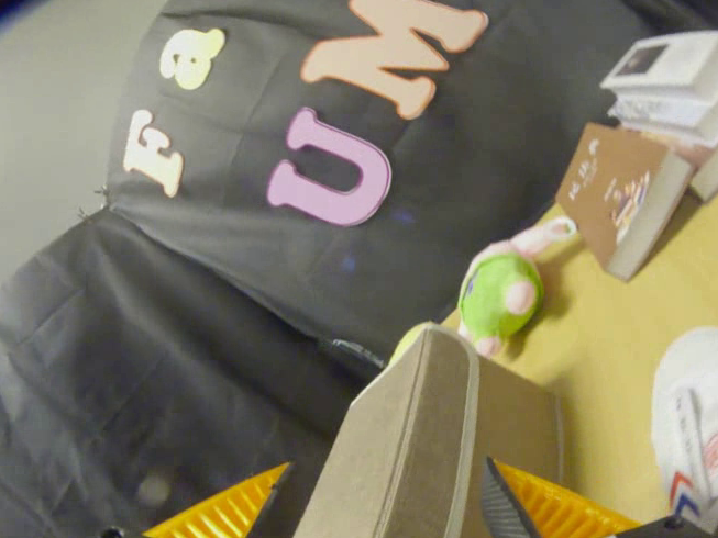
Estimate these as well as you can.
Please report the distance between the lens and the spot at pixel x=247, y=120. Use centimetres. ~85.2 centimeters
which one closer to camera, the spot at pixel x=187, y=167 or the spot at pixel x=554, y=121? The spot at pixel x=554, y=121
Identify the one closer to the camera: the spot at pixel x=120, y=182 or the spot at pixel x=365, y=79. The spot at pixel x=365, y=79
